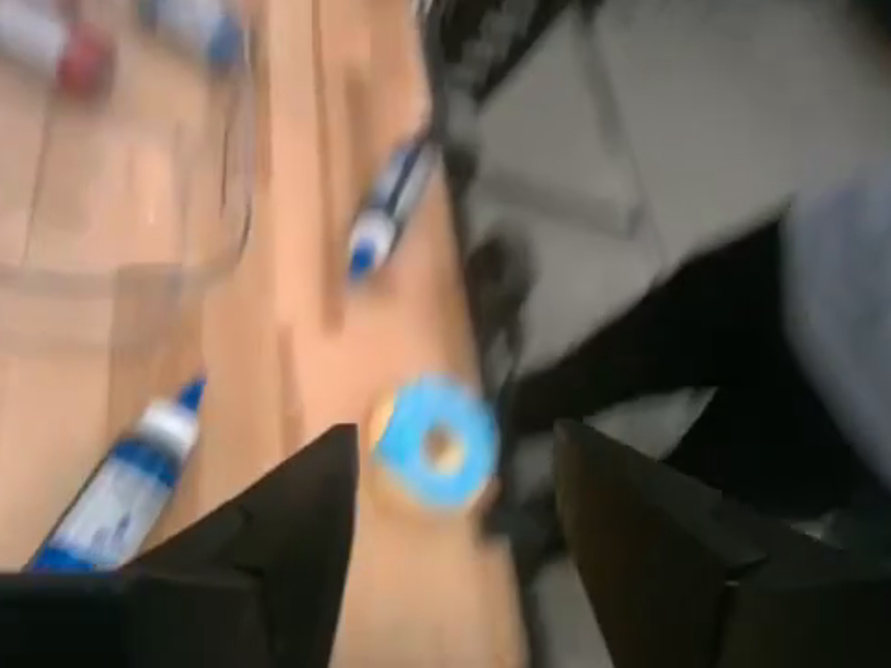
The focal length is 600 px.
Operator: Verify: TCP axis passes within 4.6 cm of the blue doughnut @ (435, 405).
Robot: no
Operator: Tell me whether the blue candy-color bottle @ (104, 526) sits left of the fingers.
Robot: yes
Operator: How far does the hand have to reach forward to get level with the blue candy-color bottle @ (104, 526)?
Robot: approx. 11.2 cm
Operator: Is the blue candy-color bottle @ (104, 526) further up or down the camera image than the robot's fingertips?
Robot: down
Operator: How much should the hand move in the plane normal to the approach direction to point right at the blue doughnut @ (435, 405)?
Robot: right: 0.5 cm, down: 10.7 cm
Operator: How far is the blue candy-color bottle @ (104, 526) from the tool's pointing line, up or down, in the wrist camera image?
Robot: down: 10.3 cm
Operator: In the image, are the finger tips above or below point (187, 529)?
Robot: above
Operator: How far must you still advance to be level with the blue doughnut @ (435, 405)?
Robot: approx. 23.5 cm
